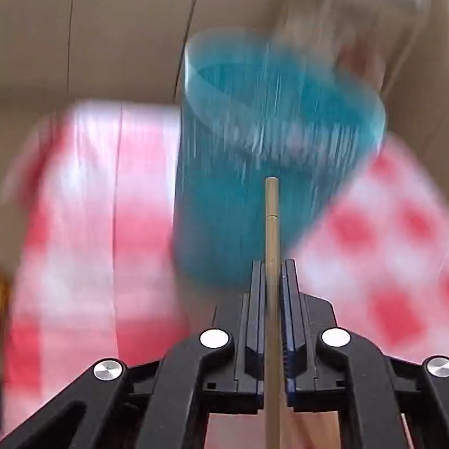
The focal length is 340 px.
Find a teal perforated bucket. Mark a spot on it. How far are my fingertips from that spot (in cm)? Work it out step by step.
Where the fingertips would meet: at (266, 273), depth: about 13.1 cm
Teal perforated bucket: at (264, 112), depth: about 27.5 cm
Forward = object depth - fingertip depth = 27.5 - 13.1 = 14.4 cm
Right of the fingertips: about -0.2 cm
Down from the fingertips: about -9.3 cm
Total distance = sqrt(forward^2 + right^2 + down^2) = sqrt(14.4^2 + (-0.2)^2 + (-9.3)^2) = 17.1 cm
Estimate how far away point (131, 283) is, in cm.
24.4
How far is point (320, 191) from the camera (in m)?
0.189
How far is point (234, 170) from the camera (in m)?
0.175
